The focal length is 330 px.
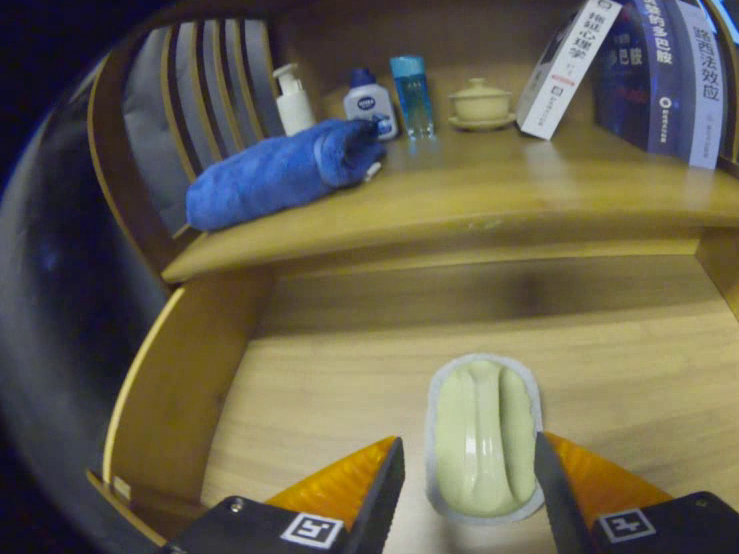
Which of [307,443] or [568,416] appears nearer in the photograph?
[568,416]

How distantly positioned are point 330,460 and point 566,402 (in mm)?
170

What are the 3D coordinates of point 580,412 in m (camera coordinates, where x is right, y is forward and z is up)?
(0.131, 0.161, -0.100)

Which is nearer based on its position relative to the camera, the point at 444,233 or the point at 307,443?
the point at 444,233

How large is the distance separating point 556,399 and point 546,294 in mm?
117

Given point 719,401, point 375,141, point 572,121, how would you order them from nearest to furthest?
point 719,401 → point 375,141 → point 572,121

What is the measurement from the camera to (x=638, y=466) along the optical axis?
112 millimetres

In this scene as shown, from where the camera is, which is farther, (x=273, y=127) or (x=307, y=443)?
(x=273, y=127)

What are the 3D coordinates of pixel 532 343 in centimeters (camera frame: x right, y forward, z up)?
(12.2, 22.0, -5.7)

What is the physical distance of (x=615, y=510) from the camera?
0.048m

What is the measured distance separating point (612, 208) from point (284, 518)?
0.742 ft

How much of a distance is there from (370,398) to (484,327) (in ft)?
0.368

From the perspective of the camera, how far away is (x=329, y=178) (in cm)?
24.6

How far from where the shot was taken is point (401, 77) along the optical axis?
33.7cm

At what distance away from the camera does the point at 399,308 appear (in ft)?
0.986

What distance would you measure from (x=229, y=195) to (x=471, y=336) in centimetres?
24.6

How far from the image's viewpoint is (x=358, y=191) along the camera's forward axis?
264mm

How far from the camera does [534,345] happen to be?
0.717 feet

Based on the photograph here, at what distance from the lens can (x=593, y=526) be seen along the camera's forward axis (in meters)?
0.044

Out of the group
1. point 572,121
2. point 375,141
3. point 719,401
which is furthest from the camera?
point 572,121

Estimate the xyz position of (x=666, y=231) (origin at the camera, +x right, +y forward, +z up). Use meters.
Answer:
(0.291, 0.230, 0.068)

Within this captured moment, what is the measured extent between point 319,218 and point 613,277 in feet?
0.879

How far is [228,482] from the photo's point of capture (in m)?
0.198
